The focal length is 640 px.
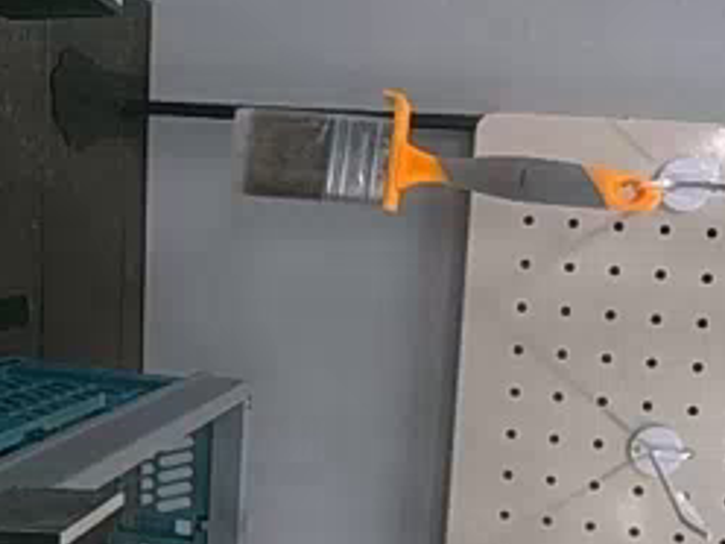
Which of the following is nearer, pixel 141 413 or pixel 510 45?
pixel 141 413

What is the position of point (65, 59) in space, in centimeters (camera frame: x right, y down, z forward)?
(-18.7, -13.5, 42.2)

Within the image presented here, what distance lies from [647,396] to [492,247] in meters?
0.141

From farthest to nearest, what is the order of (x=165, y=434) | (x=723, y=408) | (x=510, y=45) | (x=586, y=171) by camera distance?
(x=510, y=45) → (x=723, y=408) → (x=586, y=171) → (x=165, y=434)

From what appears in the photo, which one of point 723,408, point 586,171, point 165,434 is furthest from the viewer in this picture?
point 723,408

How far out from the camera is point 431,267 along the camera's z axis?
46.1cm

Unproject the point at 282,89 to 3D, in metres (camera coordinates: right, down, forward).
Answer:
(-0.057, -0.134, 0.472)

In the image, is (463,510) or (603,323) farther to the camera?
(463,510)

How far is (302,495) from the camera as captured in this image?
50.8cm

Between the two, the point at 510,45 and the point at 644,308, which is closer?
the point at 644,308

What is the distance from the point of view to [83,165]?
44.7 cm

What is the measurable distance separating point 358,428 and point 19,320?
0.237 metres

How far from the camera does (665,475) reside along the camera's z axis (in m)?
0.359

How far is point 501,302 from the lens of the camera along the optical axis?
1.371 feet

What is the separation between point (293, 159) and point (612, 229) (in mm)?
206

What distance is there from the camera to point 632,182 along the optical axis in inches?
12.27

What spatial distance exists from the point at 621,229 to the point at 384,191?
0.541 ft

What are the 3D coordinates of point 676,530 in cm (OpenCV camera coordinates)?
(20.9, 17.3, 40.1)

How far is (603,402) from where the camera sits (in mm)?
406

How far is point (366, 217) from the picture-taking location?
1.538 feet

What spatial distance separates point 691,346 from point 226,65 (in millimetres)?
382

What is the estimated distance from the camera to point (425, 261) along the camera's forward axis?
1.513ft

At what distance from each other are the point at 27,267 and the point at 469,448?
304 millimetres
